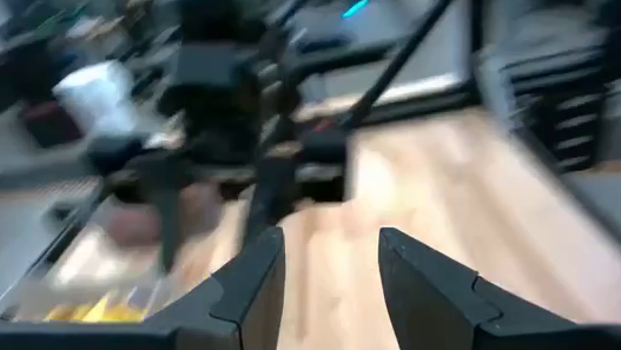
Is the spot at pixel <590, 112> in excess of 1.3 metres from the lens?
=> Nope.
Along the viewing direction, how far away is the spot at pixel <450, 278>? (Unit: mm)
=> 75 millimetres.
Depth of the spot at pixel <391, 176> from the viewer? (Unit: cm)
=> 58.3 centimetres.
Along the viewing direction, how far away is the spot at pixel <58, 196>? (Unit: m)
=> 2.792 metres.
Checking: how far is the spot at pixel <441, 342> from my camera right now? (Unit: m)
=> 0.071 metres.
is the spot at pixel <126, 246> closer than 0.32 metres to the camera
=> Nope.
